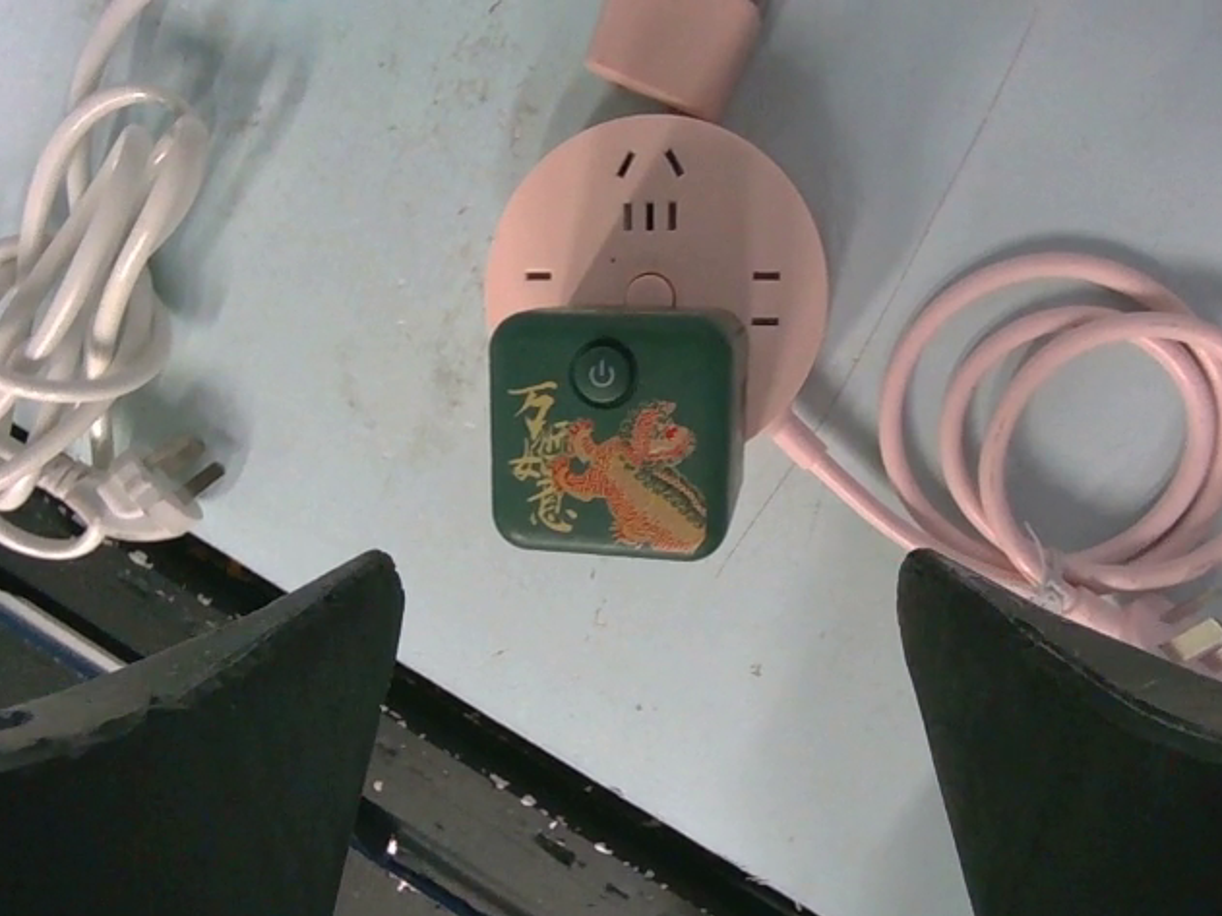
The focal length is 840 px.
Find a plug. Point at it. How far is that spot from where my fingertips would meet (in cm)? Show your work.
Where the fingertips would meet: pixel (645, 566), depth ~ 14.9 cm
Plug: pixel (138, 494), depth ~ 28.4 cm
Forward = object depth - fingertip depth = 28.4 - 14.9 = 13.5 cm
Right of the fingertips ~ -17.5 cm
Down from the fingertips ~ -0.8 cm
Straight-line distance = sqrt(forward**2 + right**2 + down**2) = sqrt(13.5**2 + (-17.5)**2 + (-0.8)**2) = 22.1 cm
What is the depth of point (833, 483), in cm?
25.8
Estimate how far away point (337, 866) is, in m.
0.121
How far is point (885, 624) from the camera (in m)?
0.276
